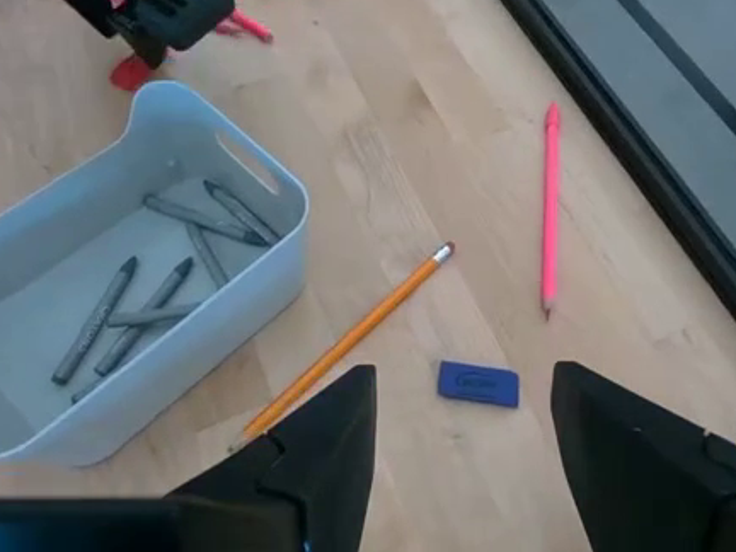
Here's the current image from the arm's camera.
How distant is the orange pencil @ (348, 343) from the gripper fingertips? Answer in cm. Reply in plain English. Right now, the orange pencil @ (348, 343) is 23.4 cm from the gripper tips.
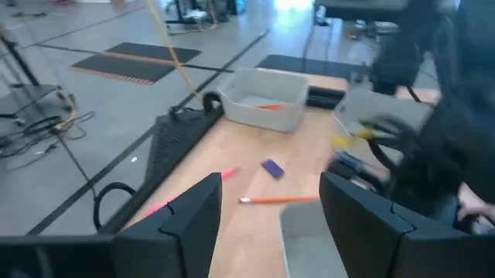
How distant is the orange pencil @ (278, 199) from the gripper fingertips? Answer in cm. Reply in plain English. Right now, the orange pencil @ (278, 199) is 33.6 cm from the gripper tips.
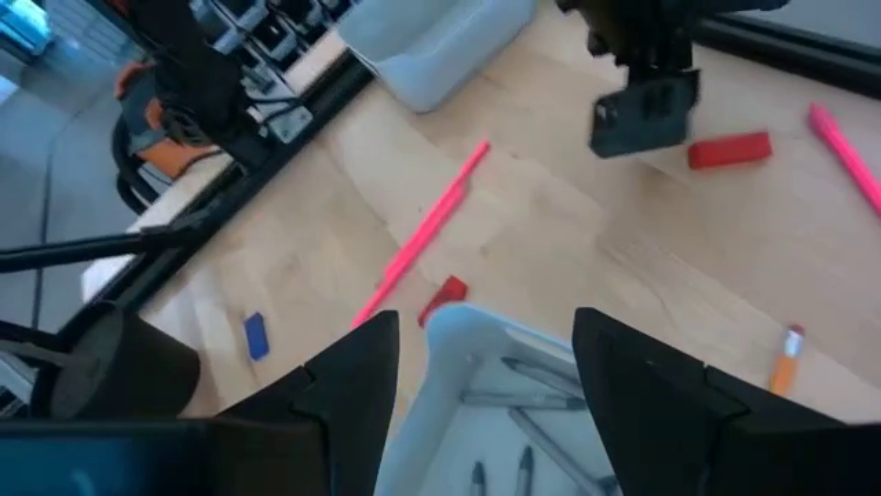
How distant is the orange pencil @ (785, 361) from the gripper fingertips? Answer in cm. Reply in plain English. Right now, the orange pencil @ (785, 361) is 22.8 cm from the gripper tips.
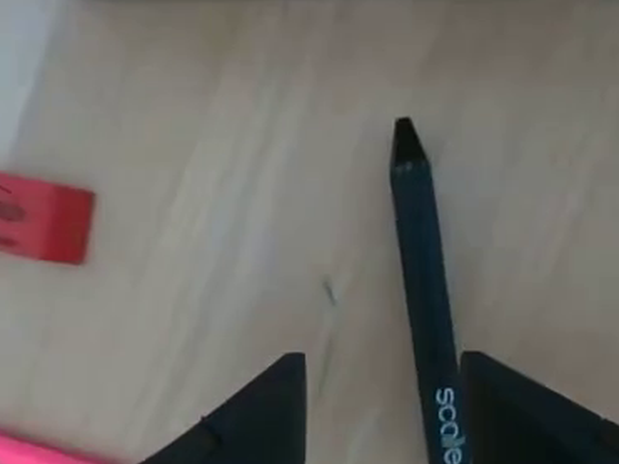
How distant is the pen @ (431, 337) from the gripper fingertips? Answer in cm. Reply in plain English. Right now, the pen @ (431, 337) is 2.2 cm from the gripper tips.
